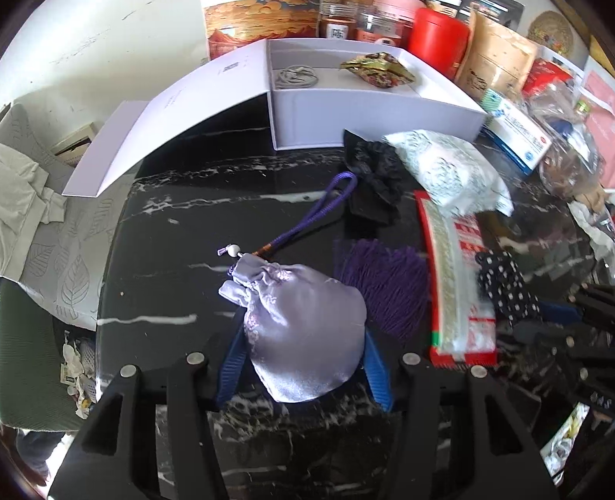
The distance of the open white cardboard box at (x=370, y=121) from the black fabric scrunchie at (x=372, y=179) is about 0.06 meters.
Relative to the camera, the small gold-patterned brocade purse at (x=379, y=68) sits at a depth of 0.24 meters.
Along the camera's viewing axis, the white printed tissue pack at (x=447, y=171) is 0.14 meters out.
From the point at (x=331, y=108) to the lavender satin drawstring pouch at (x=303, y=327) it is 0.17 meters.
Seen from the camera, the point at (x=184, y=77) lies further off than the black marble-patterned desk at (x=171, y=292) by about 0.13 meters.
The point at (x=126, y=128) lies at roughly 0.24 meters from the camera.
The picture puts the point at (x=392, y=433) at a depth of 0.10 meters.
